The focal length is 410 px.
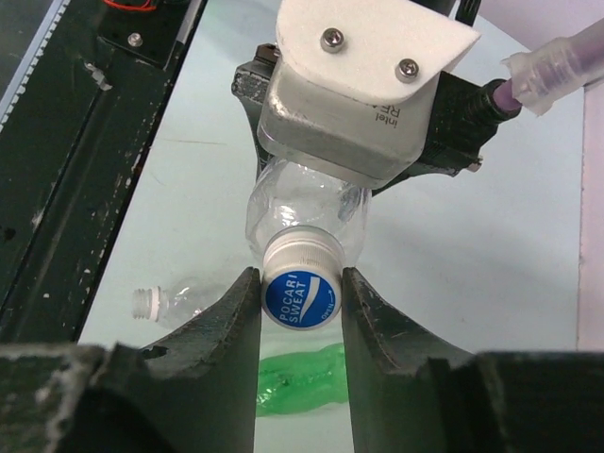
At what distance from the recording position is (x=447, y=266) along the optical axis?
1.870 feet

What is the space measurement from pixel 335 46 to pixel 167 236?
360 mm

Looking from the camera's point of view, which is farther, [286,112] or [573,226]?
[573,226]

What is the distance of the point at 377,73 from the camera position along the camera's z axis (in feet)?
0.319

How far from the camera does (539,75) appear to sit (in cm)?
8.7

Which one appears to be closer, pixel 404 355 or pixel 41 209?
pixel 404 355

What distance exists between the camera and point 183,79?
455mm

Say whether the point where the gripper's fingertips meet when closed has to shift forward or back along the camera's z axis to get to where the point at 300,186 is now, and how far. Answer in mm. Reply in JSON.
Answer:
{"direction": "forward", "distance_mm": 25}

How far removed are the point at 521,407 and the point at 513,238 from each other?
0.686 m

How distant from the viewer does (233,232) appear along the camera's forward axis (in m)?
0.448

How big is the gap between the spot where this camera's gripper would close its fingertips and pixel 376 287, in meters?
0.381

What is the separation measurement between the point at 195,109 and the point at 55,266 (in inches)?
8.54

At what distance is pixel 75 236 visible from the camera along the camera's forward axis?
381 mm

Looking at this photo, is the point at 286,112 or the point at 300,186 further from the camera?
the point at 300,186

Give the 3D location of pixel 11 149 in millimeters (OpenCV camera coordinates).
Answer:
(-266, -70, 369)

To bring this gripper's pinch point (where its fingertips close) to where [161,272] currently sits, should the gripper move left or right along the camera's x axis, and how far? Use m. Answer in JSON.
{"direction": "left", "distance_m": 0.141}

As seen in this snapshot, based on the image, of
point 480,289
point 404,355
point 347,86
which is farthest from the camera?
point 480,289

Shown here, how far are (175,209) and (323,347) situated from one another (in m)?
0.227

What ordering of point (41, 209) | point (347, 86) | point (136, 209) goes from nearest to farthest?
point (347, 86) < point (41, 209) < point (136, 209)

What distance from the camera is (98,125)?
0.407 metres

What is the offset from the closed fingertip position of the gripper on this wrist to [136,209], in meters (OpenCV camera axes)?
(-0.167, -0.036, 0.261)

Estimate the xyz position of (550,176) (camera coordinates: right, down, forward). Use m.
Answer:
(0.439, -0.089, 0.709)

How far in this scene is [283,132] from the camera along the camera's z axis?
0.105 m

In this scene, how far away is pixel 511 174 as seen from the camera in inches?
26.10

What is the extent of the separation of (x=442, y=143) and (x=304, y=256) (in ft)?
0.196

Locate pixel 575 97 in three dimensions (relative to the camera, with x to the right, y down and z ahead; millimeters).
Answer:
(533, -251, 783)
